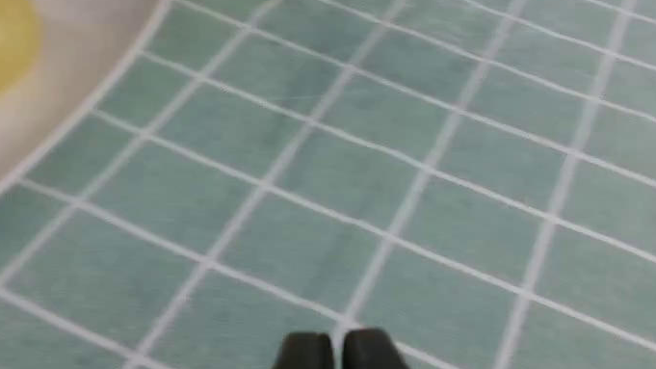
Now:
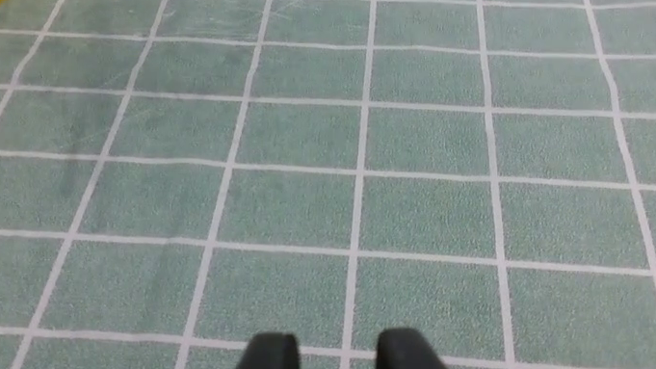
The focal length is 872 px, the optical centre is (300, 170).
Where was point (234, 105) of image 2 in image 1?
[446, 112]
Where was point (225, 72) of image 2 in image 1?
[446, 78]
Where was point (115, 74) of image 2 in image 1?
[342, 46]
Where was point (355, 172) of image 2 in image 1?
[546, 216]
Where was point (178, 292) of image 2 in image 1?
[350, 270]
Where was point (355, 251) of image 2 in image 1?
[528, 293]
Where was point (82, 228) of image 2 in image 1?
[276, 182]
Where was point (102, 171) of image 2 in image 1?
[308, 133]
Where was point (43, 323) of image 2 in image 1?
[221, 258]
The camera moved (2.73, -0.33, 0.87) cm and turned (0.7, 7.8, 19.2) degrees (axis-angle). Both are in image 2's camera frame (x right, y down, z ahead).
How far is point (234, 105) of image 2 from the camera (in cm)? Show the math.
Match in image 1: (446, 112)
Lens distortion: small
Corrected for the turn = (446, 112) rotated by (-0.7, -7.8, -19.2) degrees = (303, 98)
Disparity in x = 303 − 234 = 69 px
Pixels from centre = 303 − 300 = 3 px
Depth = (focal length × move right − pixels from centre × move ahead) ÷ disparity = (872 × 2.73 − 3 × 0.87) ÷ 69 = (2380.56 − 2.61) ÷ 69 = 2377.95 ÷ 69 = 34.5 cm
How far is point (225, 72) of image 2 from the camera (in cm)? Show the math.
Match in image 1: (446, 78)
Lens distortion: small
Corrected for the turn = (446, 78) rotated by (-0.7, -7.8, -19.2) degrees = (292, 67)
Disparity in x = 292 − 225 = 67 px
Pixels from centre = 292 − 300 = -8 px
Depth = (focal length × move right − pixels from centre × move ahead) ÷ disparity = (872 × 2.73 − (-8) × 0.87) ÷ 67 = (2380.56 − (-6.96)) ÷ 67 = 2387.52 ÷ 67 = 35.6 cm
